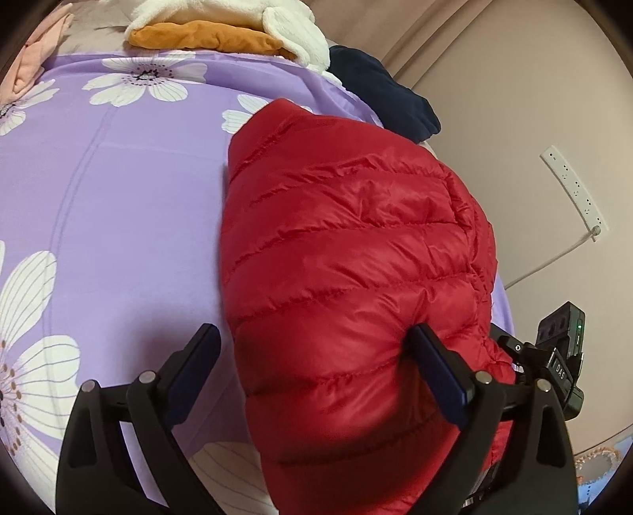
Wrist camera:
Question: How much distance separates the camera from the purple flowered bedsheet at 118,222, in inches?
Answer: 5.7 in.

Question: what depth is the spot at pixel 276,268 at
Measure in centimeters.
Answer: 11.0 cm.

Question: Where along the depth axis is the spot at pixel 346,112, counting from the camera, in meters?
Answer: 0.430 m.

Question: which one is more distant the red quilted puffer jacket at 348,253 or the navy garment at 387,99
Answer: The navy garment.

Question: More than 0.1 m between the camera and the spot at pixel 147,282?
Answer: Yes.

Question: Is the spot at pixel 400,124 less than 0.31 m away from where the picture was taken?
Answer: No.

